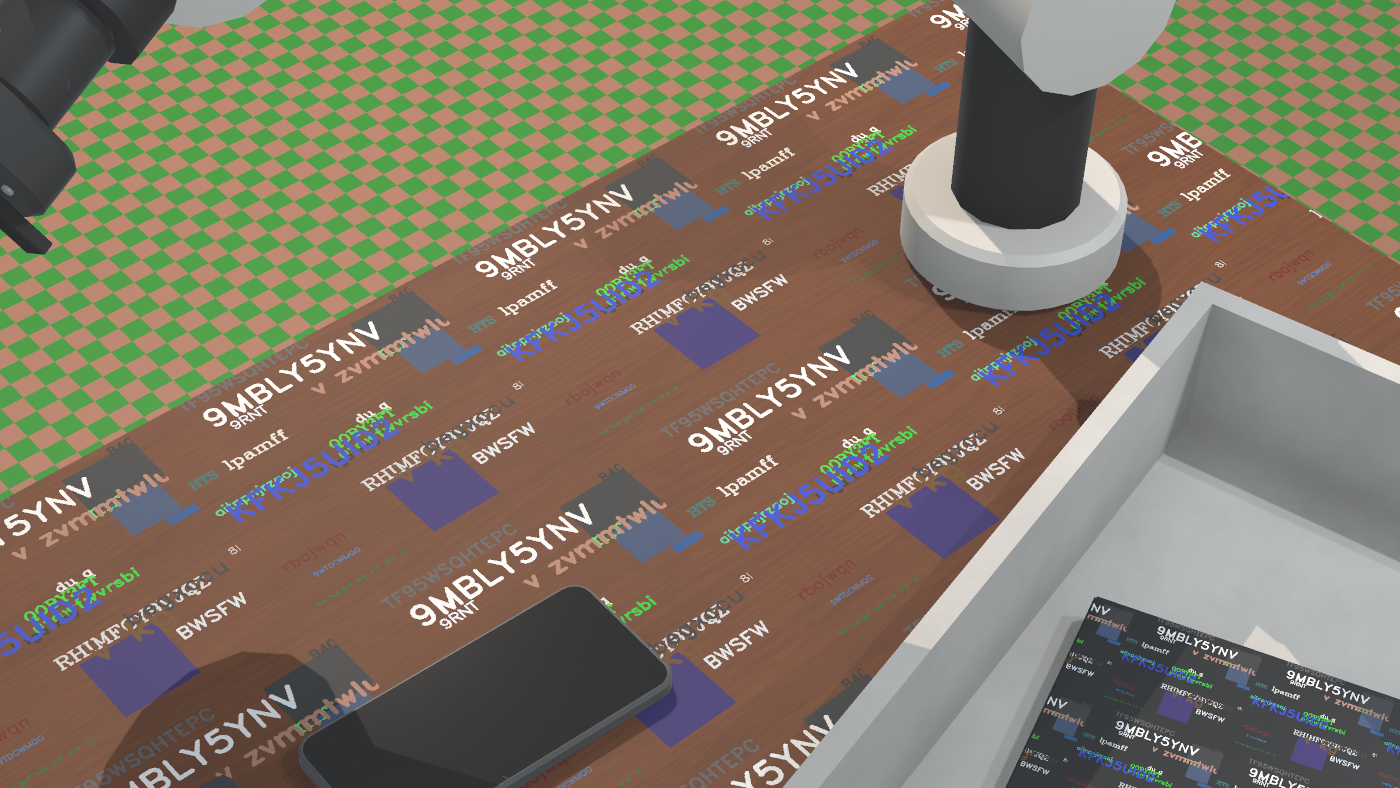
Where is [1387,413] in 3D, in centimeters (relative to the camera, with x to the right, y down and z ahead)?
(29.2, 0.8, 107.3)

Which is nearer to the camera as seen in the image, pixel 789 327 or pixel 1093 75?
pixel 1093 75

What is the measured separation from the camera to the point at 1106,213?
3.936 ft

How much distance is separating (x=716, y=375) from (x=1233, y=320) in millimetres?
236

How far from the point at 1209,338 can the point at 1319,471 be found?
78 millimetres

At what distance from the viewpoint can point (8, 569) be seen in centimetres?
107.6

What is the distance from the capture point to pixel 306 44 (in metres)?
2.363

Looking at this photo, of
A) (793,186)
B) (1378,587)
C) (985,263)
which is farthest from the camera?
(793,186)

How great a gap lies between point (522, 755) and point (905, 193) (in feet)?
1.193

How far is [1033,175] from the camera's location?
1.168 m

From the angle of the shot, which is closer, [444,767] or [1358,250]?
[444,767]

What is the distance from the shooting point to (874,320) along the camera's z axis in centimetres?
119.5

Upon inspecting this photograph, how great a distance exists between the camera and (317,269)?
2.135 metres

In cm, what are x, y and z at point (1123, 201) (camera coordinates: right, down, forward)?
(20.3, -9.2, 120.9)

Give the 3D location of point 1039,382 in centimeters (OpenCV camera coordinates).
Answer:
(15.7, -0.5, 116.7)

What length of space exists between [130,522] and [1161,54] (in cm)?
149.0

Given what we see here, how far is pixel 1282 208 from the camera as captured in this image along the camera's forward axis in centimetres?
125.9

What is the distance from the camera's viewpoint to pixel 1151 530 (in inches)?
43.17

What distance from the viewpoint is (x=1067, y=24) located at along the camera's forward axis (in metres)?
1.089

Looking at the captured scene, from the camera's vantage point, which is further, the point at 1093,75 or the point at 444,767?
the point at 1093,75

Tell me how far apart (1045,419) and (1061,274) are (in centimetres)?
7.7

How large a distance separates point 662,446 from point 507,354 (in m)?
0.094

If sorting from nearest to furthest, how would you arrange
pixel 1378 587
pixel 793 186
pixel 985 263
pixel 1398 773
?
1. pixel 1398 773
2. pixel 1378 587
3. pixel 985 263
4. pixel 793 186
